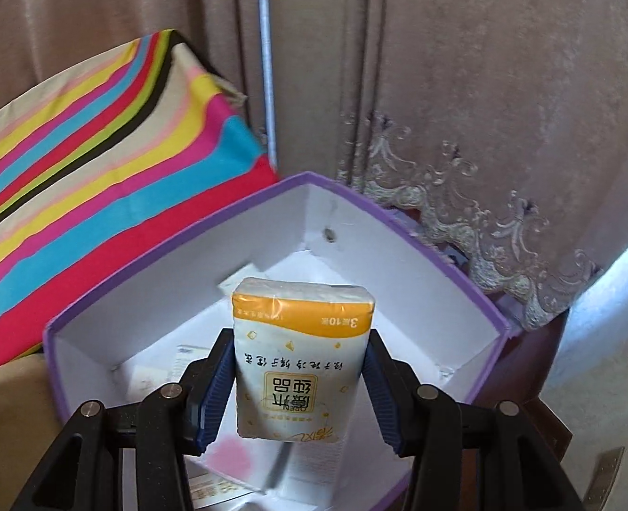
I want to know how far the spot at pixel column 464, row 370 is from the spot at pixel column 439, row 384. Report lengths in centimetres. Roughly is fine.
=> 5
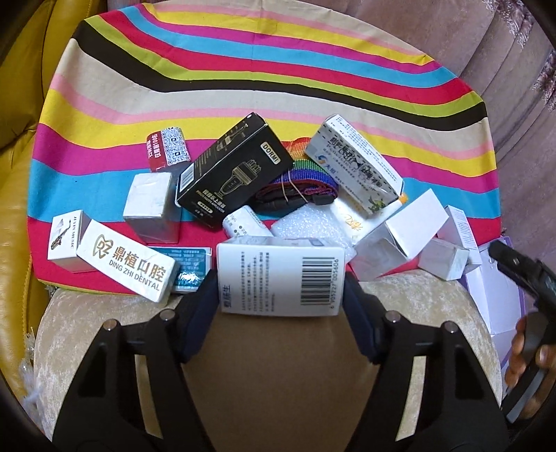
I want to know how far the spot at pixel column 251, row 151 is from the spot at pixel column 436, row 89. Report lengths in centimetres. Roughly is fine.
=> 61
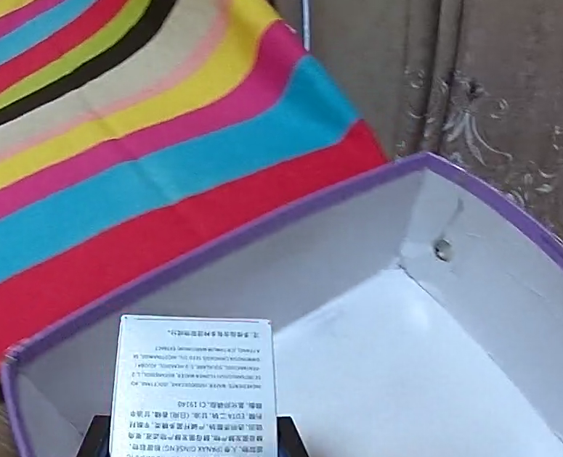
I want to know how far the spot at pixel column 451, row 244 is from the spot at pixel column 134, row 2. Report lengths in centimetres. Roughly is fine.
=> 41
